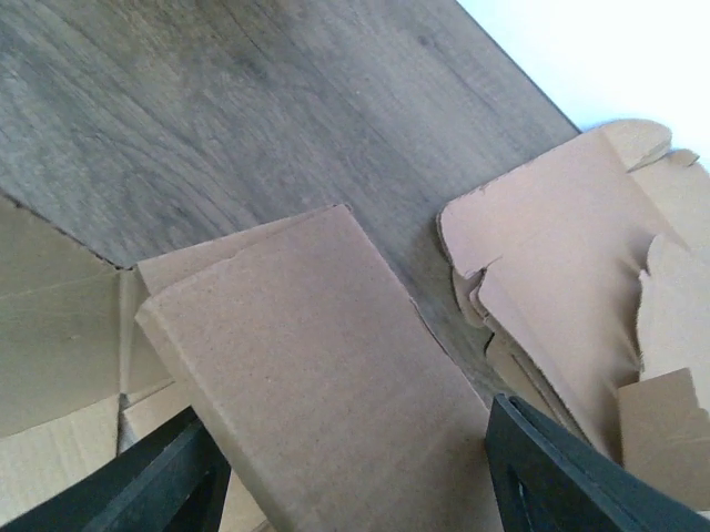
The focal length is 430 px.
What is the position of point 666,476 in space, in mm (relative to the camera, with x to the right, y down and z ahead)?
(179, 120, 245)

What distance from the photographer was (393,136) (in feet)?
1.221

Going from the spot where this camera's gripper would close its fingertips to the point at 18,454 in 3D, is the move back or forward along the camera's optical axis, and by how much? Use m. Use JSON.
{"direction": "forward", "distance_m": 0.103}

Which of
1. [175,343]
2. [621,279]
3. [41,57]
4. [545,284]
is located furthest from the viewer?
[621,279]

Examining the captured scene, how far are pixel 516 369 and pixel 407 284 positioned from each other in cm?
10.0

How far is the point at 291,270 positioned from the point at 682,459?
27.5 centimetres

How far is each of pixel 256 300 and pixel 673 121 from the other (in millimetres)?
524

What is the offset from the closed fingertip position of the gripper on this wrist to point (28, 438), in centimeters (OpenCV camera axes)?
(-15.2, 4.5, 10.3)

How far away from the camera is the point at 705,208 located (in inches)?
17.32

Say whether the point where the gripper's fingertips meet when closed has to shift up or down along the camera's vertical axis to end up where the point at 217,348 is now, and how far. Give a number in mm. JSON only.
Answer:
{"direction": "up", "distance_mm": 21}

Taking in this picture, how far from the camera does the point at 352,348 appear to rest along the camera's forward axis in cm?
8.6

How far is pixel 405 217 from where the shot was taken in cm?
34.3

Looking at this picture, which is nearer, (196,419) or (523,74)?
(196,419)

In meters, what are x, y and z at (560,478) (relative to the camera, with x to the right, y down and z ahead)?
(0.032, 0.033, 0.067)

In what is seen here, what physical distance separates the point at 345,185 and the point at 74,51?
20.9 cm

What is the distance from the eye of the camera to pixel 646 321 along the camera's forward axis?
1.187 ft

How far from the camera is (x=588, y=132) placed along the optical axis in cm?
45.8

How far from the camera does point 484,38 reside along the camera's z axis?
1.572 feet

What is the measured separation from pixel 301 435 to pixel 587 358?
1.102 feet

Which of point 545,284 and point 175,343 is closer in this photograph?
point 175,343

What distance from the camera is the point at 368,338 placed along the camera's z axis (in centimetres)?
8.9

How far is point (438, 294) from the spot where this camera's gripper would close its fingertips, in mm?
241

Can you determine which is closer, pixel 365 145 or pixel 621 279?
pixel 365 145

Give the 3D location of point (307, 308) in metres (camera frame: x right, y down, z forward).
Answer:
(-0.009, 0.008, 0.084)

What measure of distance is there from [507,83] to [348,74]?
0.189 metres

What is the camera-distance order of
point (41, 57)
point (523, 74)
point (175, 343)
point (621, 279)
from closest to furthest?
point (175, 343)
point (41, 57)
point (621, 279)
point (523, 74)

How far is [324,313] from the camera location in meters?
0.086
